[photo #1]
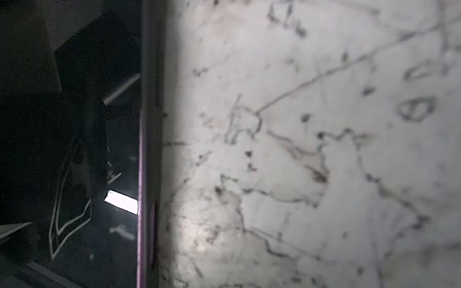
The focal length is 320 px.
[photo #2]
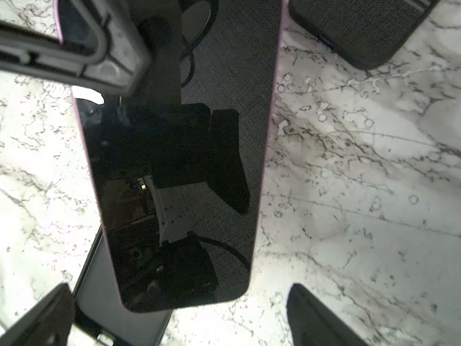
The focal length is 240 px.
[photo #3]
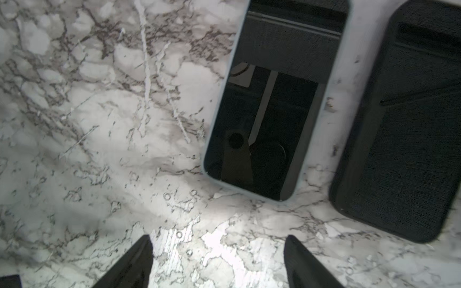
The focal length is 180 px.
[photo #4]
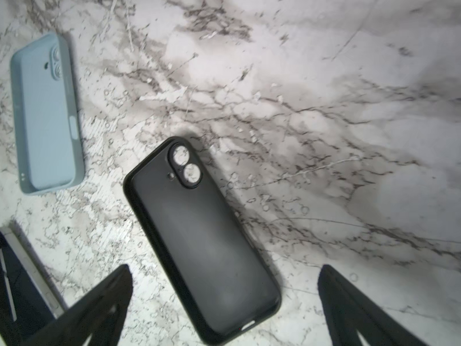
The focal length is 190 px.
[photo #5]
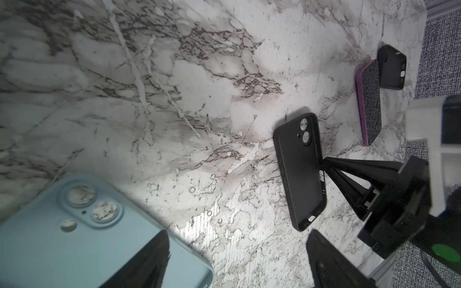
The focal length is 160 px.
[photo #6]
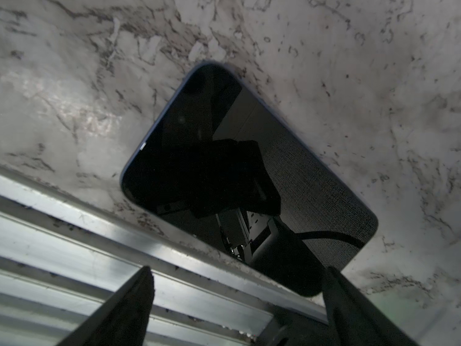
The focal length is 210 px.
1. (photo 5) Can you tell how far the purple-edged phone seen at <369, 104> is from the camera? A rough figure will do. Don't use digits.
three hundred four millimetres
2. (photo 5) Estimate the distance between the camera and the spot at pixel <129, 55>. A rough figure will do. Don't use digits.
one hundred fifteen millimetres
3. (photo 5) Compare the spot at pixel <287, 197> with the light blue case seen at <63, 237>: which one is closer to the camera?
the light blue case seen at <63, 237>
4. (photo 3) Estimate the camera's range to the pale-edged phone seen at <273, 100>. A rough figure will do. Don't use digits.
one hundred thirty-four millimetres
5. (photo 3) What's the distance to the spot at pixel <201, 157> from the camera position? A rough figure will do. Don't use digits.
one hundred forty-five millimetres
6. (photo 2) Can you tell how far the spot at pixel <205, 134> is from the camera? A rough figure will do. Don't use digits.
ninety-five millimetres
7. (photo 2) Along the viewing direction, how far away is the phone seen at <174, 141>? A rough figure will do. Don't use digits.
ninety-three millimetres
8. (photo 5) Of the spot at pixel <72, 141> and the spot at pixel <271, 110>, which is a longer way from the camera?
the spot at pixel <271, 110>
